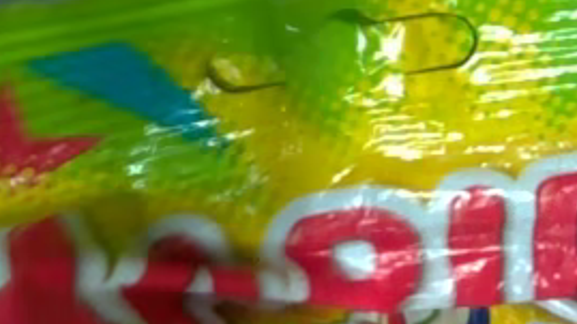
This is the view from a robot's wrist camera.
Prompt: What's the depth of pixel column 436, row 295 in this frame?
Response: 106 millimeters

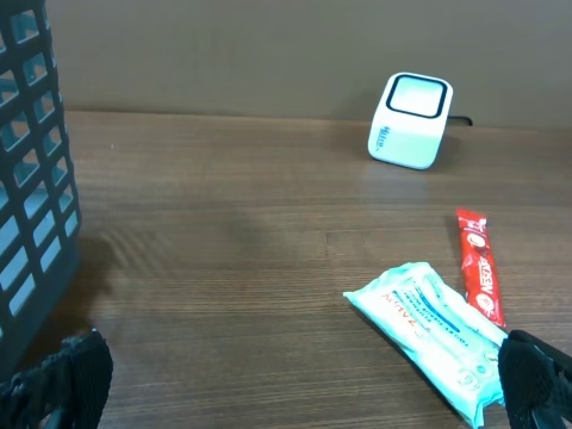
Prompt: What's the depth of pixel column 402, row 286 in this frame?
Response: 295 millimeters

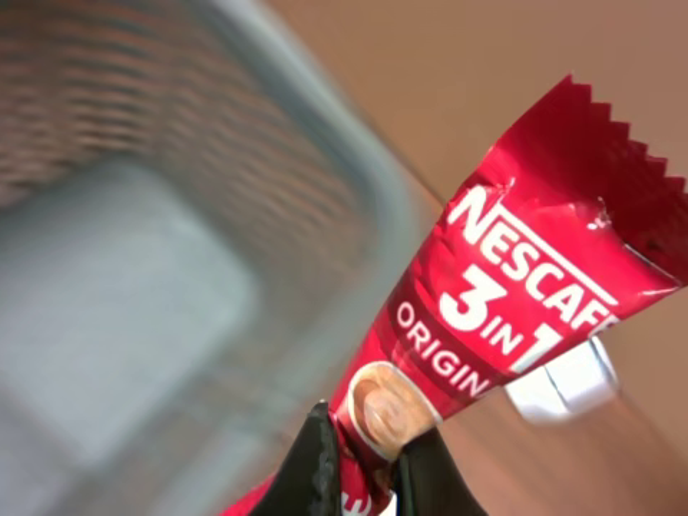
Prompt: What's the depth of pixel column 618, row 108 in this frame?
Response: 427 millimeters

